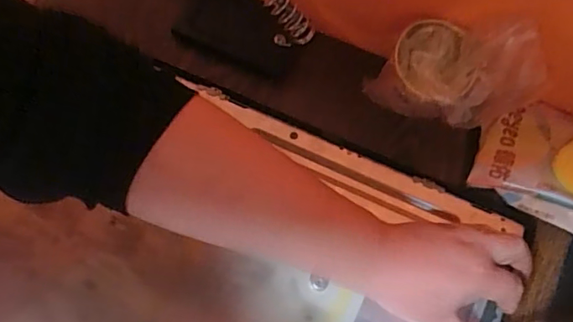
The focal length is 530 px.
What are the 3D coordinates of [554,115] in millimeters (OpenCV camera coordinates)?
(231, -39, 451)

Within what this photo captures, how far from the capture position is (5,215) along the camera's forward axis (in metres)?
0.44

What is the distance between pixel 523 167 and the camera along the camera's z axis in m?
0.43

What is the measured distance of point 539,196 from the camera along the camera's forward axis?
1.376ft

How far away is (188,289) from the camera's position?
41.4cm

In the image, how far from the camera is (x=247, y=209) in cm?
32.3

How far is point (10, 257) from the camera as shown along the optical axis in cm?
42.8

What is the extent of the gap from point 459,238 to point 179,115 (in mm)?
208

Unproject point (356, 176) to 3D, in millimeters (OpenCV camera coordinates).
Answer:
(60, 13, 445)

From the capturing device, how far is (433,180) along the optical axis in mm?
445

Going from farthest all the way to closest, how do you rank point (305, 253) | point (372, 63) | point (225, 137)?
point (372, 63) → point (305, 253) → point (225, 137)

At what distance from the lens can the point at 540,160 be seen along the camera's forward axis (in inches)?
16.83

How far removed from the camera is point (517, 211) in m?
0.44

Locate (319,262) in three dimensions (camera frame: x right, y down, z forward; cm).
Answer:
(2.2, 6.8, 34.7)

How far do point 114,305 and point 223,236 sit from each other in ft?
0.46

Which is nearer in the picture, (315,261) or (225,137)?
(225,137)

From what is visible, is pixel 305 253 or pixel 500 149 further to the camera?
pixel 500 149

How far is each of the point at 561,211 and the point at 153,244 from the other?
0.34m

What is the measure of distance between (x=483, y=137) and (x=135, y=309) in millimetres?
320

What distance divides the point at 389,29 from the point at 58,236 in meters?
0.33

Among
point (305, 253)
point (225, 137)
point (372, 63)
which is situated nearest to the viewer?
point (225, 137)

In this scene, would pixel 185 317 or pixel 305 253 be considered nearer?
pixel 305 253

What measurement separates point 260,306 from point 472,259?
163mm
